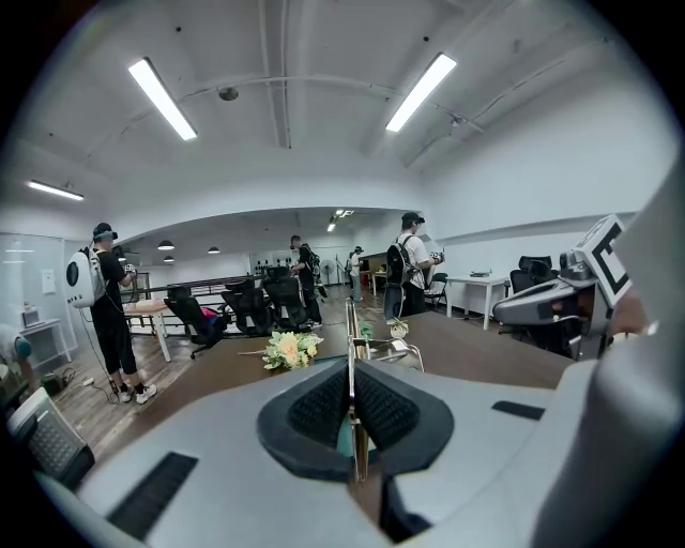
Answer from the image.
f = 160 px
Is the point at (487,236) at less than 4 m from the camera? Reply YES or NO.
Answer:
YES
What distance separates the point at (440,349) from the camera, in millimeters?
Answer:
502 mm
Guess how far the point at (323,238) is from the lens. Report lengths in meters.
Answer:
5.212 m
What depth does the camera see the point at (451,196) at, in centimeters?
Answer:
242.7 cm
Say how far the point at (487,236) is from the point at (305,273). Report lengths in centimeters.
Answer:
302.9 cm
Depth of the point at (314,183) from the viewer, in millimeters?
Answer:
2635 mm
